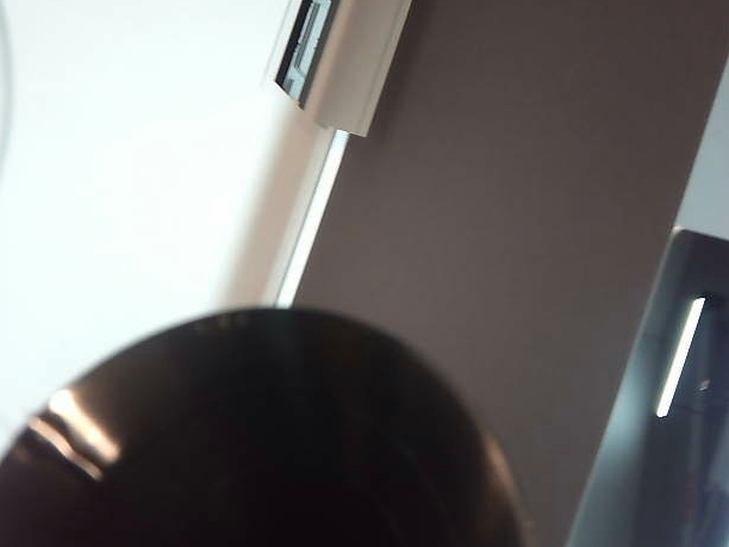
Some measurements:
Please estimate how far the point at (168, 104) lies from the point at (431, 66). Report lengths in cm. roughly 28.1 cm
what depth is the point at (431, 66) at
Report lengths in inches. roughly 21.0 in
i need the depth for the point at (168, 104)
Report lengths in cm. roughly 35.3 cm
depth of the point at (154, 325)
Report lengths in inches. roughly 16.0 in
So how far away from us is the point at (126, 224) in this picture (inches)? roughly 13.9 in
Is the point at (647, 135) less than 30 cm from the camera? no
